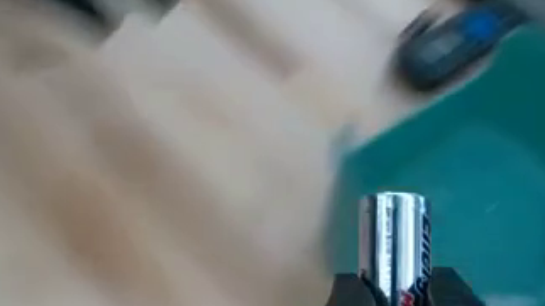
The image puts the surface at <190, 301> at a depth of 266 mm.
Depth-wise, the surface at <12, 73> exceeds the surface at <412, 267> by 245 mm.
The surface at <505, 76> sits 352 mm from the camera.
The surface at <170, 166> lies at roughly 318 mm from the camera.
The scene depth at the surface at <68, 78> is 344 mm.
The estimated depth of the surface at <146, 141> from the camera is 326 mm.
